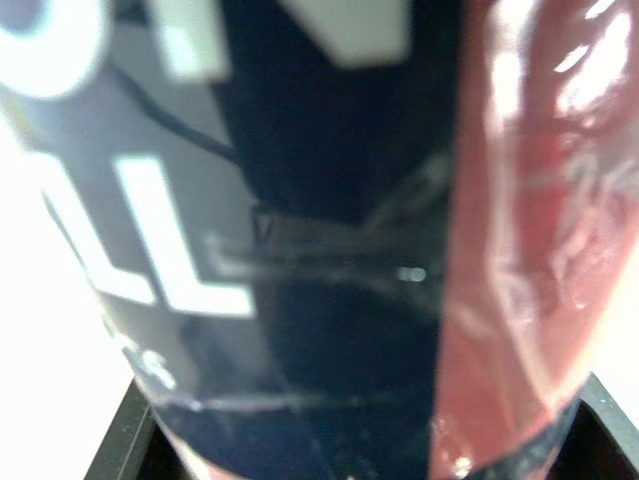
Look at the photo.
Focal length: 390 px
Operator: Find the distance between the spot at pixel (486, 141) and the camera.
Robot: 5.5 centimeters
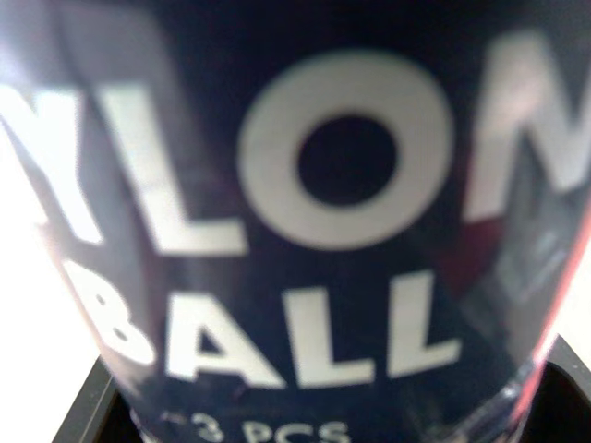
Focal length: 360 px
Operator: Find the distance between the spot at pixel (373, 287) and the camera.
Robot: 4.0 centimeters
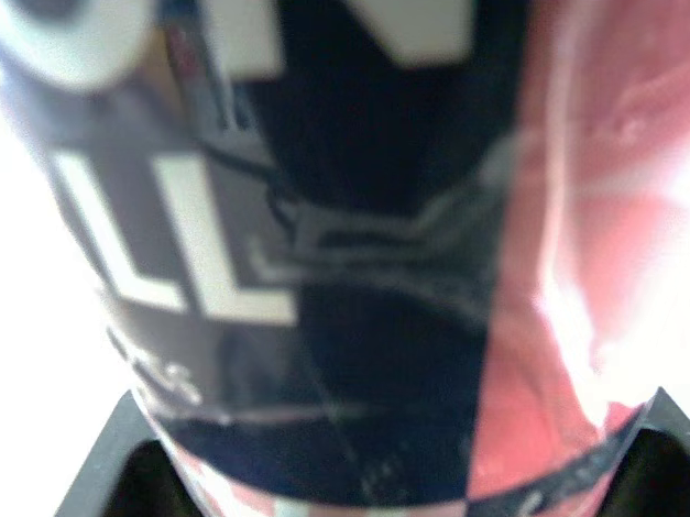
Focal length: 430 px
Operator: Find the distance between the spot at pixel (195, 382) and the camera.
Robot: 5.2 centimeters
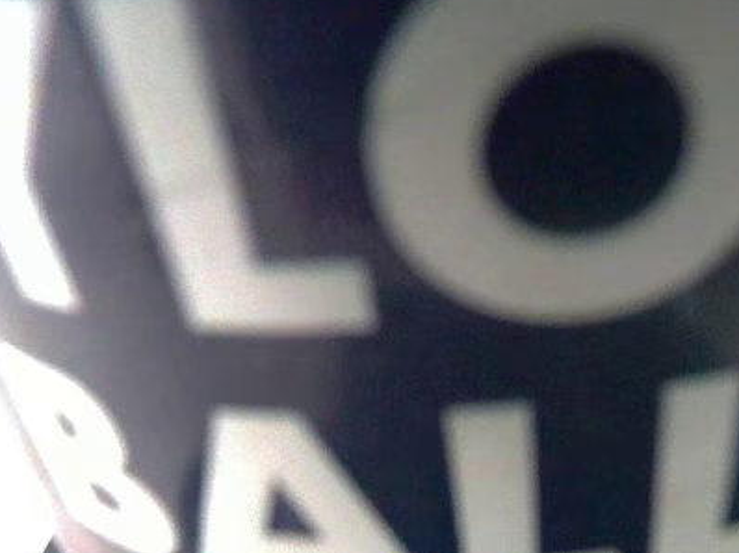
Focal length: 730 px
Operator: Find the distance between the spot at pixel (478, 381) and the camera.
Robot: 4.0 centimeters
